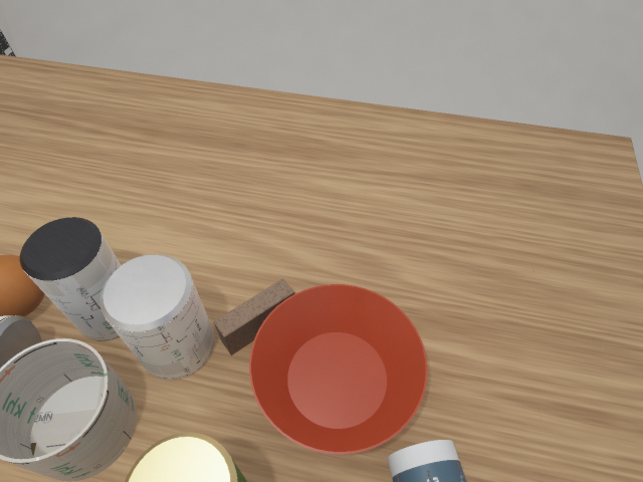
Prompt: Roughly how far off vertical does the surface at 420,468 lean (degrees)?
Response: 70 deg

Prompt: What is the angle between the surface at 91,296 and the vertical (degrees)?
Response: 0 deg

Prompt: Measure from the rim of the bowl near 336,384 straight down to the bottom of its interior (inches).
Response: 1.6 inches

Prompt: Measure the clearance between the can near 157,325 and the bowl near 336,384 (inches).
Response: 1.9 inches

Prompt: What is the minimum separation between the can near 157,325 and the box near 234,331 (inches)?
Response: 0.2 inches

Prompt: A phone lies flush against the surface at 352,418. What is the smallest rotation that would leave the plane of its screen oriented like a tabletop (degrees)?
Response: 0 deg

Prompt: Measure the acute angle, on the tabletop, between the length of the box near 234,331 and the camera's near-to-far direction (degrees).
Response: 53 deg

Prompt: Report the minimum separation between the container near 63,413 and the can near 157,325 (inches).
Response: 0.8 inches

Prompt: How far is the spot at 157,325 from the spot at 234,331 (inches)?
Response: 3.4 inches

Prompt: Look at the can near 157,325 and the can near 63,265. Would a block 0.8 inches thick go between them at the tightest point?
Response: nope

